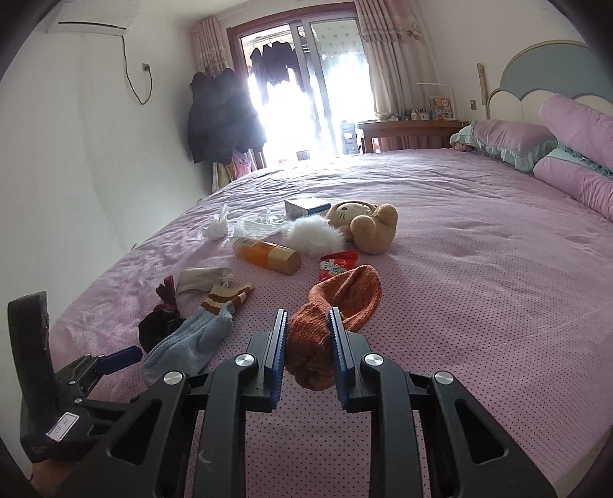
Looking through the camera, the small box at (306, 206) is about 1.4 feet away.
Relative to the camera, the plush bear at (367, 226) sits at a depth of 1.0 feet.
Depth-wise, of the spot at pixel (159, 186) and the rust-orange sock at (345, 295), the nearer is the rust-orange sock at (345, 295).
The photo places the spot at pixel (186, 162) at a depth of 6.2 feet.
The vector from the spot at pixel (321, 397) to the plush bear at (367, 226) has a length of 0.7 feet.
